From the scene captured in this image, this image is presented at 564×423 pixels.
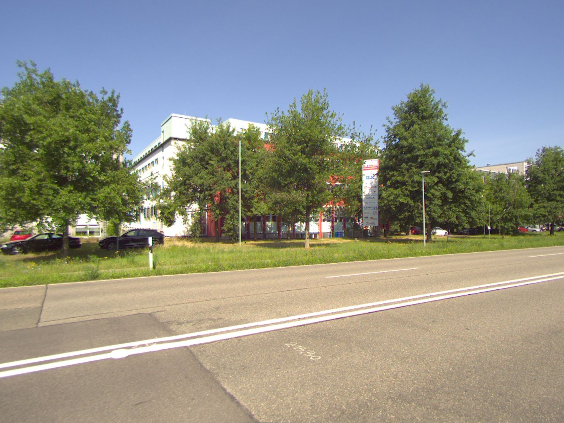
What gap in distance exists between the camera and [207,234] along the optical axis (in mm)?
46241

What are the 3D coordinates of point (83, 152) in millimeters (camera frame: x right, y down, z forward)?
(-8954, -2551, 15268)

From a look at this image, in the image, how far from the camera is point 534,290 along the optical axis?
7261 millimetres

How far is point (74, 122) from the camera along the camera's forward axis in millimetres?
16082

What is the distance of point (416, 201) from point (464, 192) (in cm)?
400

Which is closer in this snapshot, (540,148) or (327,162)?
(327,162)

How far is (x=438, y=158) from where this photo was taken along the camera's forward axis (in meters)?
29.7

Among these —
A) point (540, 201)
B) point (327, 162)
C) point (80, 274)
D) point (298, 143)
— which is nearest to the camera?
point (80, 274)

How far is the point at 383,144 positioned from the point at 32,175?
30409 millimetres

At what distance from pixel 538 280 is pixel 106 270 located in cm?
1133

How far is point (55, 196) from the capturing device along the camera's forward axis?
1407 cm

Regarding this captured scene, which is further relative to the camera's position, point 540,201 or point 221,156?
point 540,201

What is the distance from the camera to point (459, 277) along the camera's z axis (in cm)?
869

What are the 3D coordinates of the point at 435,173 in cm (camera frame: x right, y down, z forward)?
(1341, -316, 3115)

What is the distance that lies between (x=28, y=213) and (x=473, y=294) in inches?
657

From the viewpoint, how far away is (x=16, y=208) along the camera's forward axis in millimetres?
14222

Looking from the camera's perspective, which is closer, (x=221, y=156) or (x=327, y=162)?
(x=327, y=162)

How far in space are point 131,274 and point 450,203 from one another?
2823 cm

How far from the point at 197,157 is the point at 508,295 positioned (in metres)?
31.4

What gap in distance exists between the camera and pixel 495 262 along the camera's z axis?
12142 mm

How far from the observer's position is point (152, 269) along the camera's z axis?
10.4 m

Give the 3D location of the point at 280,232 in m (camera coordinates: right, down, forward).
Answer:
(-0.33, 2.83, 49.50)

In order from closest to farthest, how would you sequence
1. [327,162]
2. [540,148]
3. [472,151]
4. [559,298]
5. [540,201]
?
[559,298] < [327,162] < [472,151] < [540,201] < [540,148]
